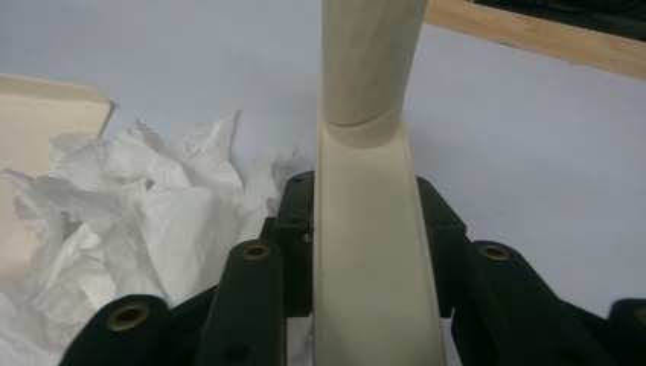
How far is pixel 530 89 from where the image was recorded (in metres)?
0.24

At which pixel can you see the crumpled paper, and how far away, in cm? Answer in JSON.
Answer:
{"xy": [130, 221], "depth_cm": 13.3}

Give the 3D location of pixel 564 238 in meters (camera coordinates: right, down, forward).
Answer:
(0.130, 0.030, 0.176)

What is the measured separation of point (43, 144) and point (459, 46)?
12.47 inches

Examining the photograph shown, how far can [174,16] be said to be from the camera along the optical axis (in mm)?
307

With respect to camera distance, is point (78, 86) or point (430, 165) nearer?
point (430, 165)

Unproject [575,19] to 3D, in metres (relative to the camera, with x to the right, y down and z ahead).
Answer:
(1.086, -0.703, 1.414)

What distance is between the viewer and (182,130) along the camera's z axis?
22.3 centimetres

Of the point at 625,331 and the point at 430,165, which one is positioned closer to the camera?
the point at 625,331

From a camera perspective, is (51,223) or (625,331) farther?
(51,223)

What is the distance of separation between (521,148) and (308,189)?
0.18 metres

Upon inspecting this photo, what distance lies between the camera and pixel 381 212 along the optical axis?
0.08 m

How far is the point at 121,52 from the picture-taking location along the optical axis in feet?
0.90

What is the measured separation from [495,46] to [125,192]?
11.51 inches

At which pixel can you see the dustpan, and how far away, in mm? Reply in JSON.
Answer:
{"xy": [46, 115], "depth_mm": 233}

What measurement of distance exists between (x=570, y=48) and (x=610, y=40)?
42 millimetres

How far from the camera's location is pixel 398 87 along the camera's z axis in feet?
0.29

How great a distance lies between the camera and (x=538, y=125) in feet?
0.73

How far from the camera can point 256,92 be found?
0.24 m
